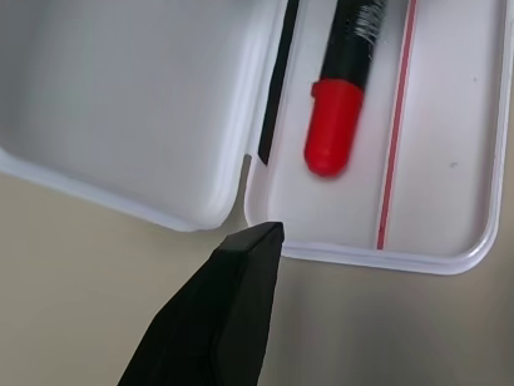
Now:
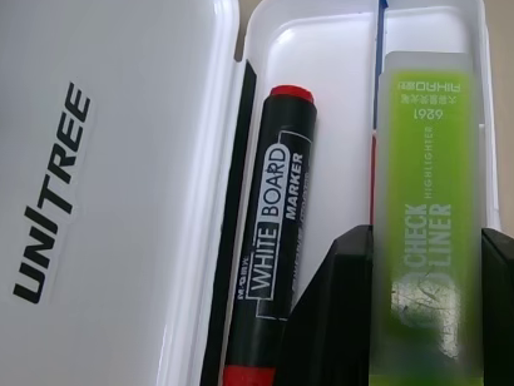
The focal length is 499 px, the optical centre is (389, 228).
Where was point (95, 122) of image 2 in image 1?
out of view
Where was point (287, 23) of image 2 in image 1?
out of view
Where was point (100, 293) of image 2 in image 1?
[204, 0]
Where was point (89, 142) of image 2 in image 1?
out of view
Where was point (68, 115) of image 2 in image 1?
out of view
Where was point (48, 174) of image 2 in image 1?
out of view
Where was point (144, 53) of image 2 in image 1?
out of view
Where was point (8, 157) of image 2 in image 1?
out of view
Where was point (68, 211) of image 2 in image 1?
out of view
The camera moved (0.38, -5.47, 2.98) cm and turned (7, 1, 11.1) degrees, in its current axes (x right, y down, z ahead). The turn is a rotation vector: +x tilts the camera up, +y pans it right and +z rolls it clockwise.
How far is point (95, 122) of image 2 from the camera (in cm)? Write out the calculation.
Match in image 1: out of view, so can't triangulate
Estimated depth ≈ 12.7 cm
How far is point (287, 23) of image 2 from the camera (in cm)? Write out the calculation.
Match in image 1: out of view, so can't triangulate
Estimated depth ≈ 19.2 cm
